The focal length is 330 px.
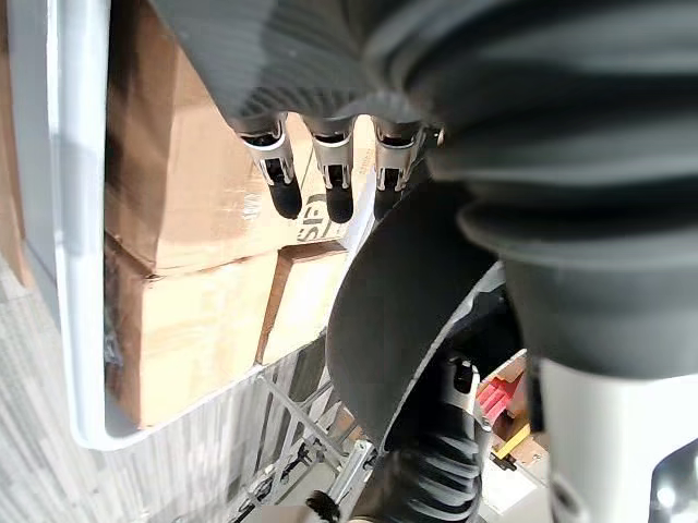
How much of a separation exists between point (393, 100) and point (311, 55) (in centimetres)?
2.3

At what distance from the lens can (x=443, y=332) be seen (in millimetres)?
83

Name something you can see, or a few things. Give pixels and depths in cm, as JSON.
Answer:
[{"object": "housing", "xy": [404, 294], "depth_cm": 8.8}]

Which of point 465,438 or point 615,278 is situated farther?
point 465,438

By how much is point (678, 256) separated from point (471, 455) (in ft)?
0.475

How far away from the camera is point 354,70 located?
6.5 centimetres

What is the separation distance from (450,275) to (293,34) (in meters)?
0.060

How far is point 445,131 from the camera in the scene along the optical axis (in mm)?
62

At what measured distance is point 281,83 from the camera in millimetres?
76

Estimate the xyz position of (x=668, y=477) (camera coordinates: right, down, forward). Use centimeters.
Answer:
(6.0, 4.0, 6.4)

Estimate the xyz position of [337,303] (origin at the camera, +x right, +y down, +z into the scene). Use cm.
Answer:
(-0.8, 1.0, 10.9)

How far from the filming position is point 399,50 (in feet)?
0.173

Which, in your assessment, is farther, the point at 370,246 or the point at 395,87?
the point at 370,246

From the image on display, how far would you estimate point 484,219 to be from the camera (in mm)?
60

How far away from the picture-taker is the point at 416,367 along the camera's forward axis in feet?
0.280

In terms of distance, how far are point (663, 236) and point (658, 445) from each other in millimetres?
39

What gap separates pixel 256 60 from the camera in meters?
0.070

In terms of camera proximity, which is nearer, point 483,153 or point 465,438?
point 483,153
